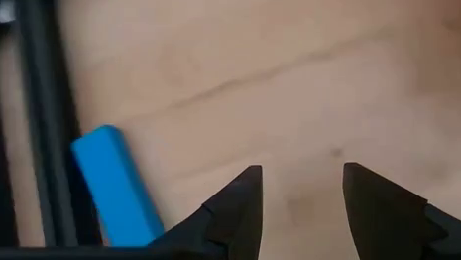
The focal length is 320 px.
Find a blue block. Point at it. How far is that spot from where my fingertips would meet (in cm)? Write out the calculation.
Where the fingertips would meet: pixel (299, 182), depth ≈ 11.0 cm
Blue block: pixel (133, 226), depth ≈ 17.1 cm
Forward = object depth − fingertip depth = 17.1 − 11.0 = 6.1 cm
Right of the fingertips ≈ -8.3 cm
Down from the fingertips ≈ 3.5 cm
Straight-line distance = √(forward² + right² + down²) = √(6.1² + (-8.3)² + 3.5²) = 10.9 cm
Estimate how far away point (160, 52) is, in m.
0.204
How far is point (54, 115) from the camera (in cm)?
18.8
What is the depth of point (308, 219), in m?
0.175
